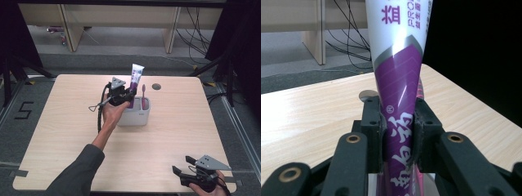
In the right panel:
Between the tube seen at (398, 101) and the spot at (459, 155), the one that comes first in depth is the spot at (459, 155).
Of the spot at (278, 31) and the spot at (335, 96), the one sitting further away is the spot at (278, 31).
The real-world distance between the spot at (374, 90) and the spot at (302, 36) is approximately 1.83 m.
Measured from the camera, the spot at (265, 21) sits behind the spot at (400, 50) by 1.10 m.
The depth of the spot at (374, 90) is 0.40 m.
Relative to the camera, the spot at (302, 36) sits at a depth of 1.84 m.
